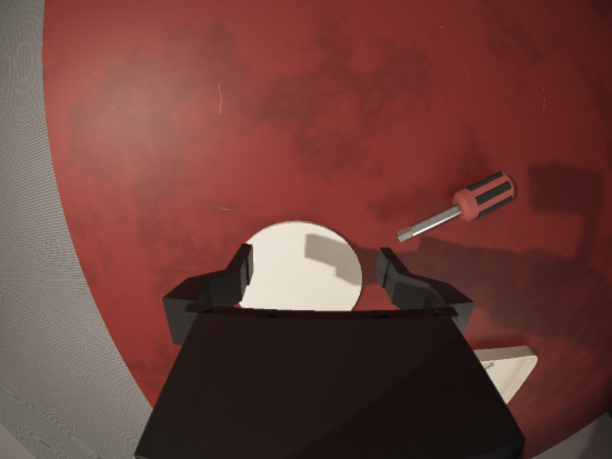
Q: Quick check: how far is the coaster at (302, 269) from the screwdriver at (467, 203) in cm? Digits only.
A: 11.6
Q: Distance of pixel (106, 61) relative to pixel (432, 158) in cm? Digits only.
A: 23.2
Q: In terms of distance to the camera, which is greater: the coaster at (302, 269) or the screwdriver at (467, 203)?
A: coaster
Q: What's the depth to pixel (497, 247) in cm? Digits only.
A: 19.8
